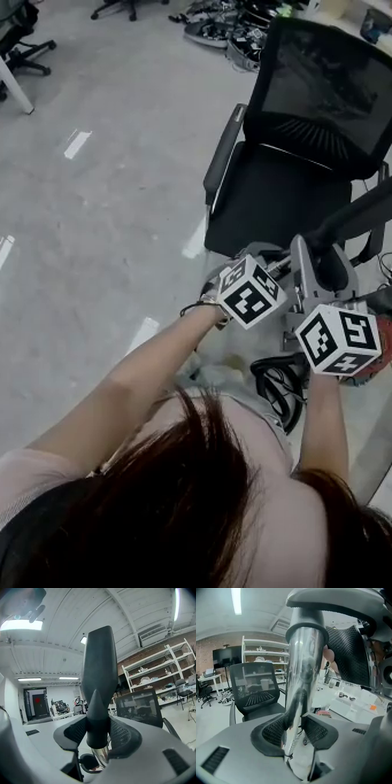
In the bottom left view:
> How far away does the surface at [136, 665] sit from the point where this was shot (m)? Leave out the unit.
2.1
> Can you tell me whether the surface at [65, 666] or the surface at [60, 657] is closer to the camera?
surface at [60, 657]
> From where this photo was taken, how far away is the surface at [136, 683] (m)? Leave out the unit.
2.5
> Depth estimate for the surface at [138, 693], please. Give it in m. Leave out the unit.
0.6
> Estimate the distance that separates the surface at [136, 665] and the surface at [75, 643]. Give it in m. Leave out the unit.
2.6
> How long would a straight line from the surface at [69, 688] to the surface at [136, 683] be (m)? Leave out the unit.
5.3
